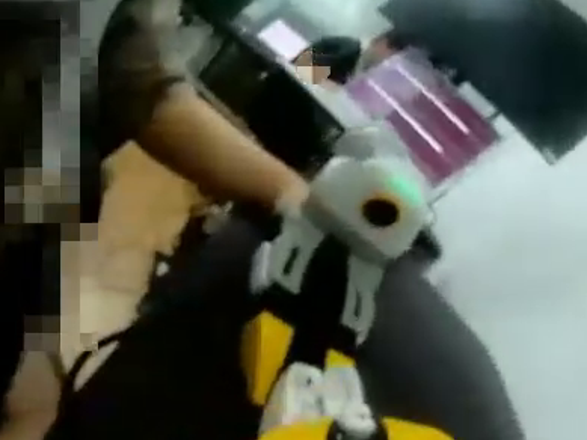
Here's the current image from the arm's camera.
What's the camera depth reading for the spot at [122, 345] in millimeters? Reply in plain English.
Answer: About 129 mm from the camera.
What distance separates the spot at [163, 437] from the camera in millimeters? Reply in plain English.
Answer: That's 102 mm.
does the spot at [237, 238] sit further than 500 mm away from the lens
Answer: No
I need to know if the spot at [483, 241] is closer than 470 mm to the camera.
Answer: No
which one closer to camera, the spot at [467, 47] or the spot at [201, 401]? Reply in plain English.
Answer: I'd say the spot at [201, 401].
How long would a straight line from the spot at [483, 241] to the spot at [467, 47] be in millimeters? Reply in plain English.
Answer: About 814 mm apart.
